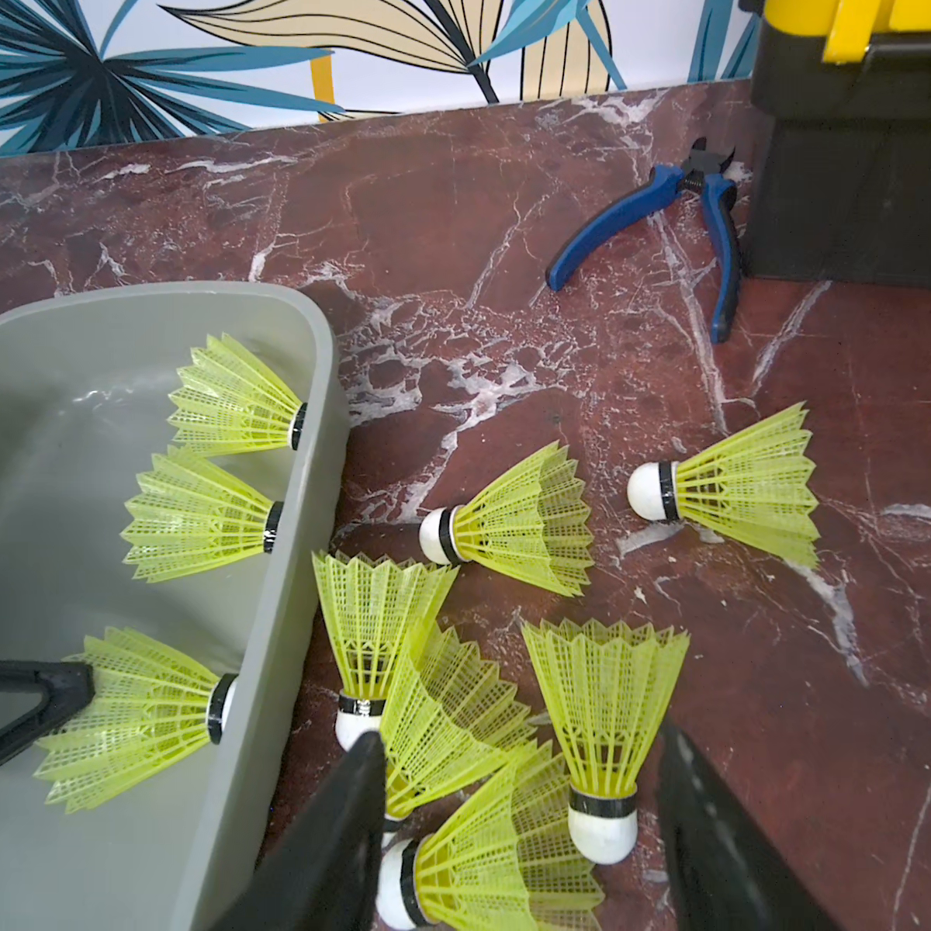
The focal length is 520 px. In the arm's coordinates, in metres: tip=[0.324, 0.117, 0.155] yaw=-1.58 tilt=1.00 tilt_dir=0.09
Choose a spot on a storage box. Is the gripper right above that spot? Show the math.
Storage box: pixel (323, 451)
Going straight down, the gripper lands at: (568, 775)
Error right in the image ≈ -0.111 m
Error up in the image ≈ 0.126 m
Image right, in the arm's axes = (cos(yaw), sin(yaw)) = (cos(-1.58), sin(-1.58)) = (-0.009, -1.000)
Image up, in the arm's axes = (-sin(yaw), cos(yaw)) = (1.000, -0.009)
Move = error right * image right + error up * image up = -0.111 * (-0.009, -1.000) + 0.126 * (1.000, -0.009) = (0.127, 0.110) m
New position = tip + move = (0.324, 0.117) + (0.127, 0.110) = (0.451, 0.227) m
Length of the move = sqrt(0.127^2 + 0.110^2) = 0.168 m
Lined up (within 0.02 m)? 0.168 >= 0.02, so no
